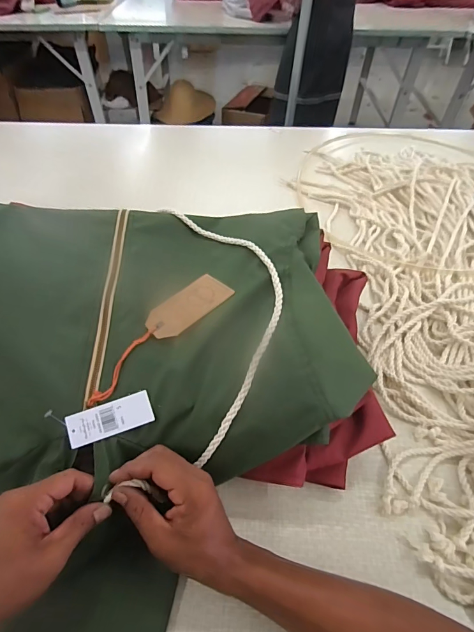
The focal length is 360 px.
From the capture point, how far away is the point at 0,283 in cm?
39.8

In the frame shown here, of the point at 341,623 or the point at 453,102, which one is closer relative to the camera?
the point at 341,623

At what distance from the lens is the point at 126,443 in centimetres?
33.9

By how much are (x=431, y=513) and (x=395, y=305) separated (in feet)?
1.000

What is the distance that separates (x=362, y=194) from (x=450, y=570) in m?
0.684

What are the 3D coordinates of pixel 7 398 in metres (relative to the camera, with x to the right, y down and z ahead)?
(-0.232, 0.084, 0.347)

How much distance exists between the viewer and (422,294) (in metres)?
0.597

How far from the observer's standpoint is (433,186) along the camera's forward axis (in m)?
0.775

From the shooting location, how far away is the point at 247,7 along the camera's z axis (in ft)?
6.510

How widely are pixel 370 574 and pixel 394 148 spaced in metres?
0.952

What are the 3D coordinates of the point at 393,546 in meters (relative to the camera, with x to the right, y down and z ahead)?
(0.159, 0.236, 0.356)

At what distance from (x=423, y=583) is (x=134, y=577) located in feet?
0.908

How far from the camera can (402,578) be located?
335mm

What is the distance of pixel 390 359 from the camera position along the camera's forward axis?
0.512 meters

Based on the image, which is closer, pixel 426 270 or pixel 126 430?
pixel 126 430

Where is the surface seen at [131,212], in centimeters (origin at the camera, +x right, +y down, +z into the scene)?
(-14.4, -13.7, 50.1)

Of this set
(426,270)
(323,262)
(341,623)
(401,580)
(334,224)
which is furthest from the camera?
(334,224)

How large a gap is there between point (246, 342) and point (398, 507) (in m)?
0.238

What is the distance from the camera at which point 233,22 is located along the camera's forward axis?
207.9cm

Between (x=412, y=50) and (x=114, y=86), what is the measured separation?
161.0 cm

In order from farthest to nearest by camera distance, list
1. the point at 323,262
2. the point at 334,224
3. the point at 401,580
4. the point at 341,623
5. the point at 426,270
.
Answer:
the point at 334,224 > the point at 426,270 > the point at 323,262 > the point at 401,580 > the point at 341,623

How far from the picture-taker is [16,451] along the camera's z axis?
33.9cm

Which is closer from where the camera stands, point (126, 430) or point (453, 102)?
point (126, 430)
